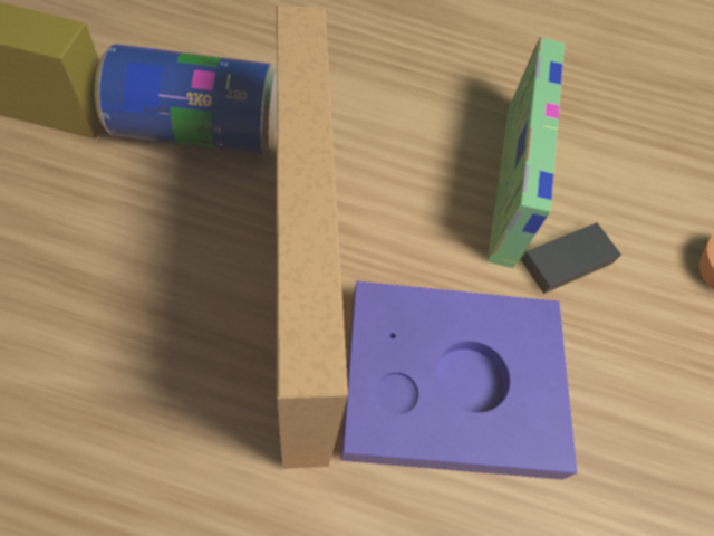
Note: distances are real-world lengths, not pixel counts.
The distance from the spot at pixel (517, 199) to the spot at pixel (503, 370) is 11 cm.
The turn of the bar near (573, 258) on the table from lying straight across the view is 26°.
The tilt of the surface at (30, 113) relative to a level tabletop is 90°.
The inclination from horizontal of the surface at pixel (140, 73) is 17°.
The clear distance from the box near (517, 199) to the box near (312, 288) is 12 cm.
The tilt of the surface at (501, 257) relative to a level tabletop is 90°.
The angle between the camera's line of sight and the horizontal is 61°.
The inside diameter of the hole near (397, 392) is 3 cm.
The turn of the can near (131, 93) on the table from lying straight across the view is 4°.
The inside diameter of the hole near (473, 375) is 5 cm.
